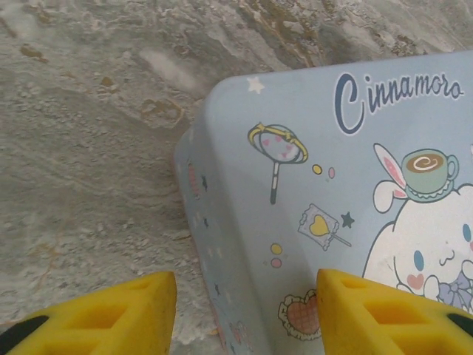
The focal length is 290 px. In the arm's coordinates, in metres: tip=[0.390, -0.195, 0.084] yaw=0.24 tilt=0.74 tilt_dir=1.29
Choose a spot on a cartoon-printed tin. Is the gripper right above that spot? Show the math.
Cartoon-printed tin: pixel (337, 166)
Going straight down, the gripper lands at: (244, 287)
Offset right in the picture ≈ 0.031 m
Offset up in the picture ≈ 0.040 m
Picture right, in the arm's axes = (cos(yaw), sin(yaw)) = (cos(0.24), sin(0.24)) = (0.971, 0.238)
Picture up, in the arm's axes = (-sin(yaw), cos(yaw)) = (-0.238, 0.971)
Move = offset right × picture right + offset up × picture up = 0.031 × (0.971, 0.238) + 0.040 × (-0.238, 0.971) = (0.021, 0.046) m
New position = tip + move = (0.390, -0.195) + (0.021, 0.046) = (0.411, -0.149) m
Length of the move = √(0.021² + 0.046²) = 0.051 m
Lined up (within 0.02 m)? 0.051 ≥ 0.02, so no
